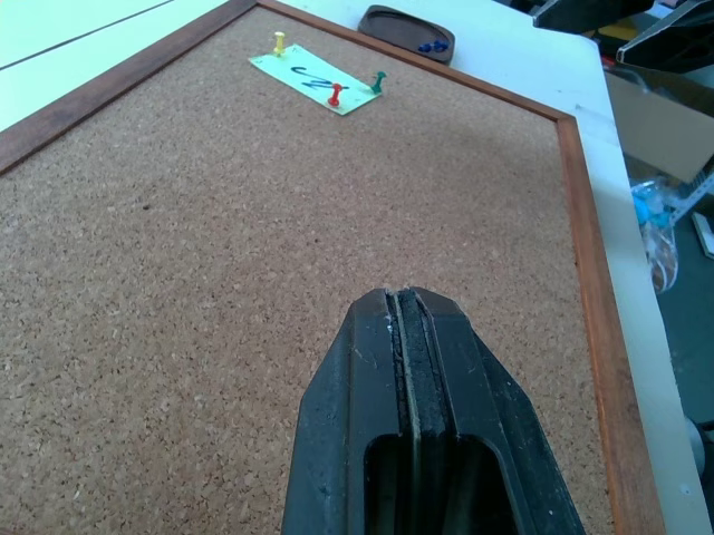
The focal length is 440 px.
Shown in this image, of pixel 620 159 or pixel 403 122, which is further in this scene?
pixel 620 159

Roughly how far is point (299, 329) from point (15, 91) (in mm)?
198

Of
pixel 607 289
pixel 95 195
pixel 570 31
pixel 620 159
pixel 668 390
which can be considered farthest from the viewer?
pixel 620 159

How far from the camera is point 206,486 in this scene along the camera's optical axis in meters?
0.124

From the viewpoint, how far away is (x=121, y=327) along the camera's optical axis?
0.481 feet

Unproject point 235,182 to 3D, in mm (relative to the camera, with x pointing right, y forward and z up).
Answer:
(-58, 210, 41)

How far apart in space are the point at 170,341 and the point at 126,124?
0.427 feet

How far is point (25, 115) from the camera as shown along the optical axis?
0.694ft

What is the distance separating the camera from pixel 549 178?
0.968 ft

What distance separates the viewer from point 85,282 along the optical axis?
154mm

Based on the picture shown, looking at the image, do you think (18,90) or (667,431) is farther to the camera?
(18,90)

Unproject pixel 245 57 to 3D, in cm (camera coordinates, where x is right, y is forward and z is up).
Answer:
(-7.5, 29.4, 14.3)

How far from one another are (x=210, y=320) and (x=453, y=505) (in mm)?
117

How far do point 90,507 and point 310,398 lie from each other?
0.087m

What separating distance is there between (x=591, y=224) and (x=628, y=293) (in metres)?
0.047

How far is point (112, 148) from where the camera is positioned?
203mm

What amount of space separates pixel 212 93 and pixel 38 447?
0.205 metres

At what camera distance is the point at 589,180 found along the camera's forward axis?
0.305 meters

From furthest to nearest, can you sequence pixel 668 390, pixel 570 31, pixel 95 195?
1. pixel 570 31
2. pixel 668 390
3. pixel 95 195

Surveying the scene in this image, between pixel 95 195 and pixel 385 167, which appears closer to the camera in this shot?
pixel 95 195

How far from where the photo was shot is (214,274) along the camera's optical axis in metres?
0.172

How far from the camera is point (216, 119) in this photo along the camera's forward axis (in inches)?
9.42

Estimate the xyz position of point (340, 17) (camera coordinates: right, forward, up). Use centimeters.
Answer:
(-1.6, 41.1, 23.7)
